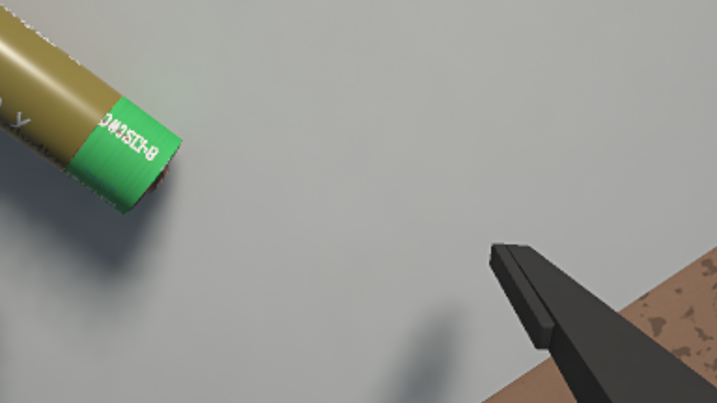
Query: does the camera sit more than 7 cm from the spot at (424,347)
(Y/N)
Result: Y
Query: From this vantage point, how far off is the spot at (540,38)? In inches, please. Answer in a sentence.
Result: The camera sees the spot at (540,38) at a depth of 5.1 in.
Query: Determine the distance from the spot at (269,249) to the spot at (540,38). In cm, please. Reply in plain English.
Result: Straight-line distance, the spot at (269,249) to the spot at (540,38): 7.1 cm.
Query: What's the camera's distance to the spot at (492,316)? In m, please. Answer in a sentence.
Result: In camera coordinates, the spot at (492,316) has a depth of 0.154 m.
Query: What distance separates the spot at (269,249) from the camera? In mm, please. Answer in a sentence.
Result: From where the picture was taken, the spot at (269,249) is about 143 mm away.
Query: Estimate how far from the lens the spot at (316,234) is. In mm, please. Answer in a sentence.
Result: Measured from the camera, the spot at (316,234) is 142 mm away.
